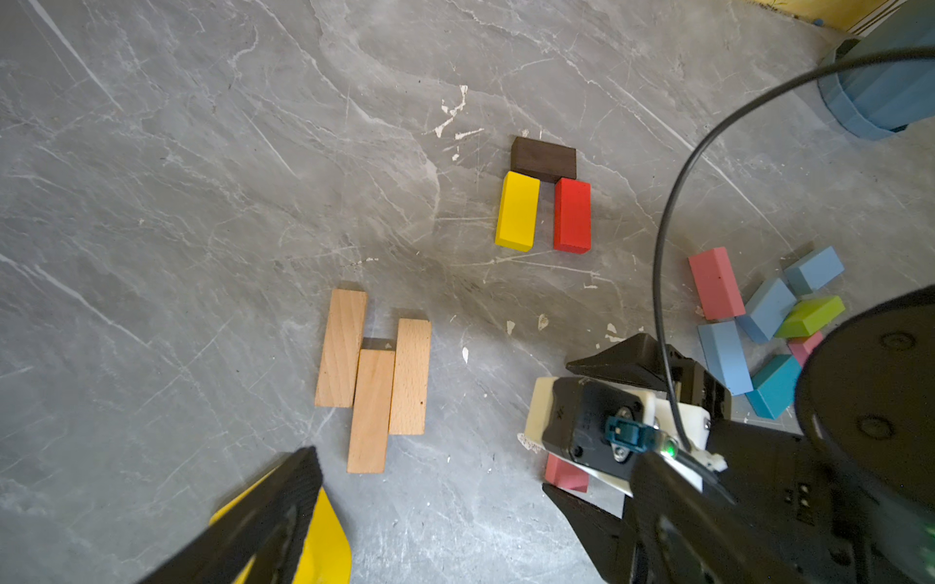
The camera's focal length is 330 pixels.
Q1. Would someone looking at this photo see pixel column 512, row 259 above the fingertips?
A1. Yes

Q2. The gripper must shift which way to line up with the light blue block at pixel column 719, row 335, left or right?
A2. Right

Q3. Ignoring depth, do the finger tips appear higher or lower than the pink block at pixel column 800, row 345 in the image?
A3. Lower

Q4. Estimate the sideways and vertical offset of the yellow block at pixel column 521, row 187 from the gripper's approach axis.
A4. Right: 4.4 centimeters, up: 2.9 centimeters

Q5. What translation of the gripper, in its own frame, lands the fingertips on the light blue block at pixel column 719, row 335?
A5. Right: 22.7 centimeters, down: 8.7 centimeters, forward: 18.3 centimeters

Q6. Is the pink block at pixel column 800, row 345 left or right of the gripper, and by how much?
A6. Right: 31.8 centimeters

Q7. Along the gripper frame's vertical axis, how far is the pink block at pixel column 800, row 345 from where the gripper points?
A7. Down: 10.5 centimeters

